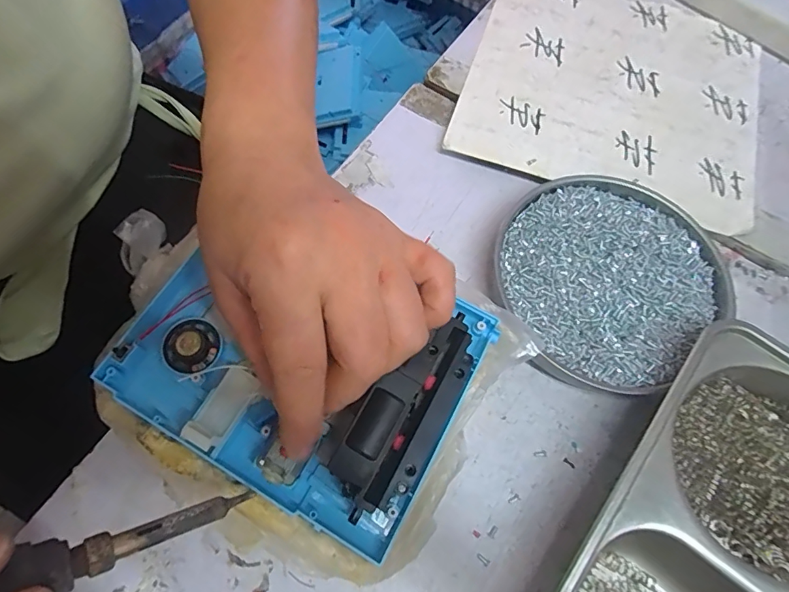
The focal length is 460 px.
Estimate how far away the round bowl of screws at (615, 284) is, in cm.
28.2
